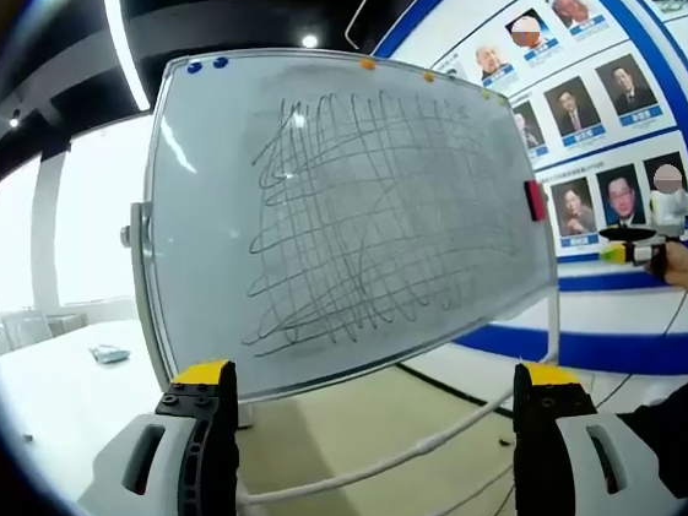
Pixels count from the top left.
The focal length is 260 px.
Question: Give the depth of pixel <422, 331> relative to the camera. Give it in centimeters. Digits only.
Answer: 41.1

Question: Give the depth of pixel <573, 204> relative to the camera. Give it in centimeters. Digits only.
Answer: 59.6

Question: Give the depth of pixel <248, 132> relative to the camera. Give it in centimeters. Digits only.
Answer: 34.3

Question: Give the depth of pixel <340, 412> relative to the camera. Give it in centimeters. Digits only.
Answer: 141.8

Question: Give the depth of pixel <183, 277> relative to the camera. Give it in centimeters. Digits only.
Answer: 30.4

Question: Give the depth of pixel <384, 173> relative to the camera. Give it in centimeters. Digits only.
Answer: 40.9

